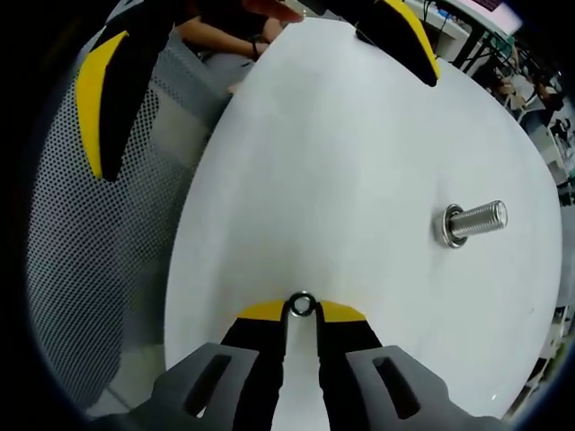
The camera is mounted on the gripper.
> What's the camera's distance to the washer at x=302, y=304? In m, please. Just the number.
0.121
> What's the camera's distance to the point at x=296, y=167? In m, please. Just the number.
0.141
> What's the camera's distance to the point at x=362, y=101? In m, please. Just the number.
0.154
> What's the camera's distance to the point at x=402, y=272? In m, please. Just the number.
0.124
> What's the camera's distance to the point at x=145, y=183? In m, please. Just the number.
0.123
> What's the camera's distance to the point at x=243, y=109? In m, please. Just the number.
0.155
